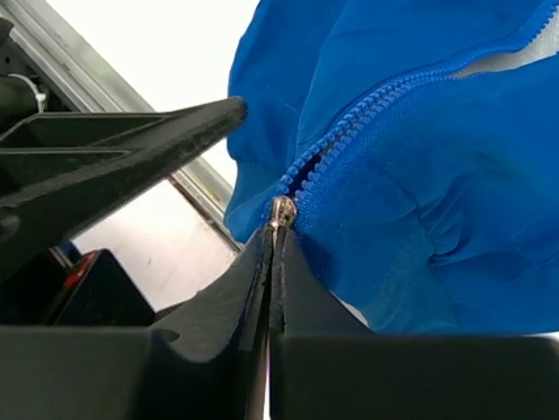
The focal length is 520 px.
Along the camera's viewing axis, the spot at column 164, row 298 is 49.2 cm out.
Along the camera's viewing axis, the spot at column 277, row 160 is 30.3 cm out.
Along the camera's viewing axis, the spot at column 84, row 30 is 47.4 cm out.
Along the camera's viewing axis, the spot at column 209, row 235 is 45.5 cm out.
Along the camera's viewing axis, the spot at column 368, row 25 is 27.1 cm out.
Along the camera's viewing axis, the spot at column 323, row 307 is 8.8 cm out.
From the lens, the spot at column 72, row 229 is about 14.4 cm away.
